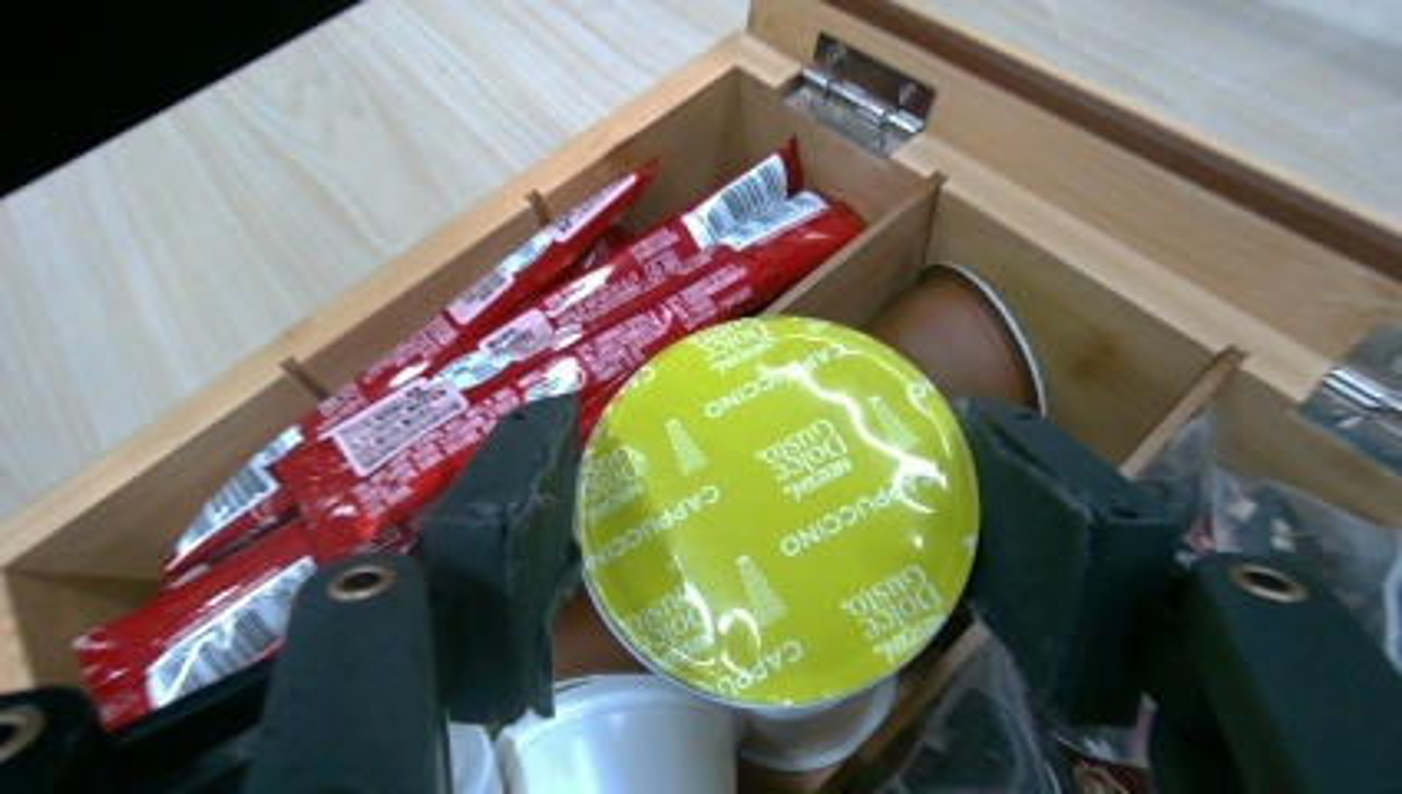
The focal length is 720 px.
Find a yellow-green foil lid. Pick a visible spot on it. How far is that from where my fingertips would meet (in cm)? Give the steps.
Where the fingertips would meet: pixel (755, 451), depth ≈ 11.2 cm
Yellow-green foil lid: pixel (775, 521), depth ≈ 8.8 cm
Forward = object depth - fingertip depth = 8.8 - 11.2 = -2.4 cm
Right of the fingertips ≈ 0.0 cm
Down from the fingertips ≈ 0.7 cm
Distance = sqrt(forward^2 + right^2 + down^2) = sqrt((-2.4)^2 + 0.0^2 + 0.7^2) = 2.5 cm
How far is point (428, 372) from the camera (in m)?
0.16
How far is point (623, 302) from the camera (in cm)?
16.5
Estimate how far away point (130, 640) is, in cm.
13.4
